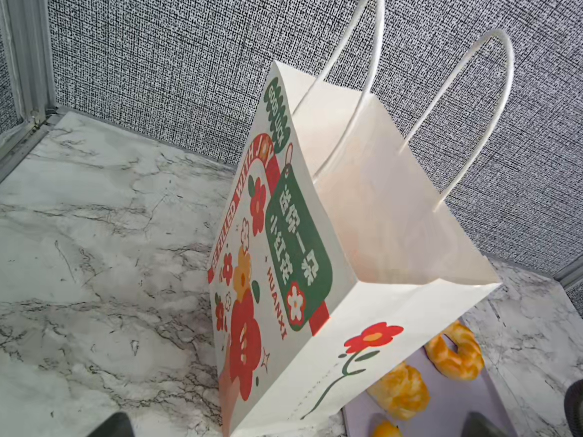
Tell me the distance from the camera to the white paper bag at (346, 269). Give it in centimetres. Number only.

16.5

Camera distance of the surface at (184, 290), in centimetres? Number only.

40.5

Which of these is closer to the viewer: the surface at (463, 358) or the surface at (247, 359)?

surface at (247, 359)

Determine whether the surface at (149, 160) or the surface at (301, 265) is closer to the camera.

surface at (301, 265)

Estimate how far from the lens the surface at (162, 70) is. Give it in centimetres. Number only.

54.1

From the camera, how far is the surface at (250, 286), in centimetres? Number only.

28.6

